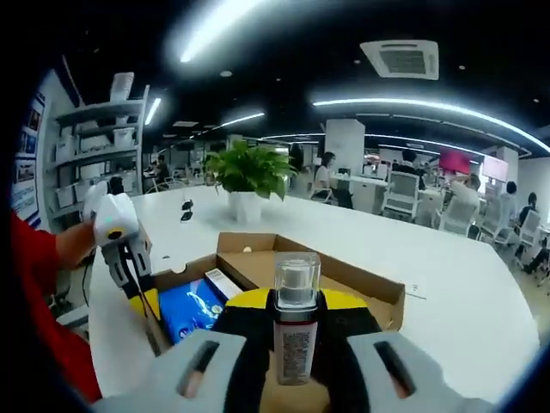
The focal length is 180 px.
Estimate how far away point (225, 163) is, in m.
0.649
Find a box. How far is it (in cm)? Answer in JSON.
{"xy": [251, 270], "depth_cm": 27.8}
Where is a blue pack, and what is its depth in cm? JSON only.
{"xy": [190, 305], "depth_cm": 20.8}
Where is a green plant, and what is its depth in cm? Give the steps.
Pixel: (243, 168)
Edge pixels: (243, 191), (257, 147)
Apparent size = √((257 − 243)² + (191 − 147)²) = 46 px
Physical size ≈ 18.4 cm
Distance = focal length × physical size / apparent size = 180 × 18.4 / 46 = 72.0 cm
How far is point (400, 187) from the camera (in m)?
2.063
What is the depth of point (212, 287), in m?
0.262
